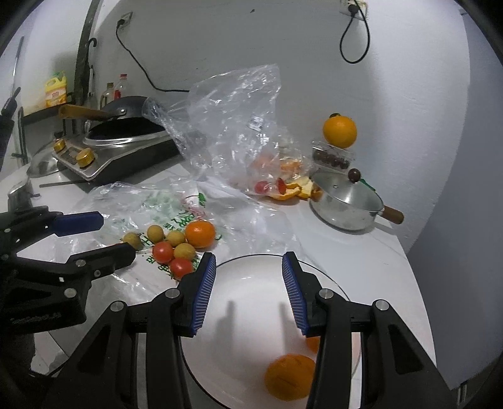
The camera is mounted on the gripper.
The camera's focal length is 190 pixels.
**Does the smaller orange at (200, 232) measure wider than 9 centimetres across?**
Nope.

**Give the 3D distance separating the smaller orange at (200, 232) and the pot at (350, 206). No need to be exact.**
roughly 25 centimetres

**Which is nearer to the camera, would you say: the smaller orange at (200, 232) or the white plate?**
The white plate is the nearer one.

